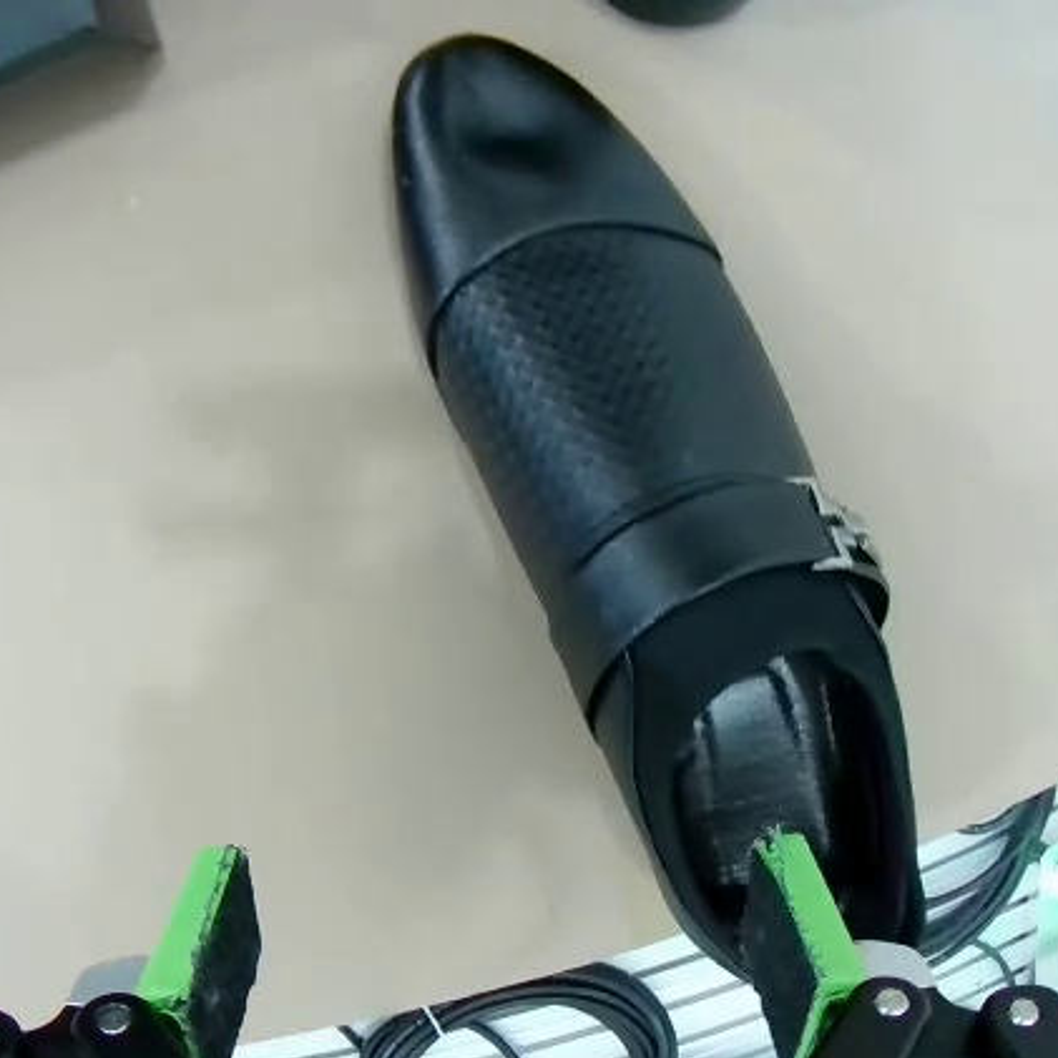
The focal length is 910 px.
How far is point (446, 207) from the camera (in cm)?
20.9
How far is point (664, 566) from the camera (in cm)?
18.6
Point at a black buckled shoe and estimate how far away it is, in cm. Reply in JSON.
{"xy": [709, 589], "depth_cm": 18.2}
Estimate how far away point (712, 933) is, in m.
0.200
